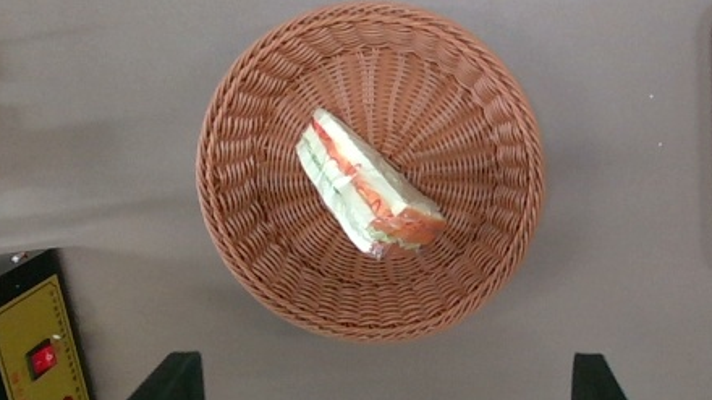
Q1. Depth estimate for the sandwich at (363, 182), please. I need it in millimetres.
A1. 481 mm

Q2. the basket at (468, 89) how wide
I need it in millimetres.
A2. 292 mm

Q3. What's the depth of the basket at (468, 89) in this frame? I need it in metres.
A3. 0.554 m

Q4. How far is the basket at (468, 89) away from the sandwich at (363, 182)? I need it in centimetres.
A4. 13.6 cm

